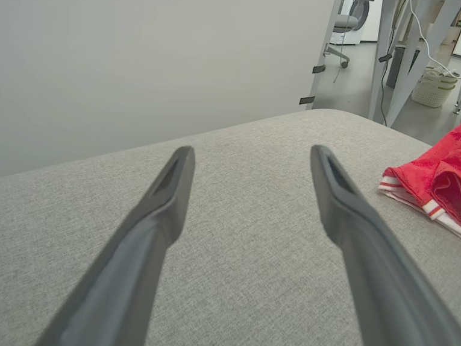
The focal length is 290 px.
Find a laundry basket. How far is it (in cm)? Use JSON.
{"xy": [434, 87], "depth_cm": 188.4}
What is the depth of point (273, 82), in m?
0.754
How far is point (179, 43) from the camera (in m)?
0.558
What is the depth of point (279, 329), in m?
0.180
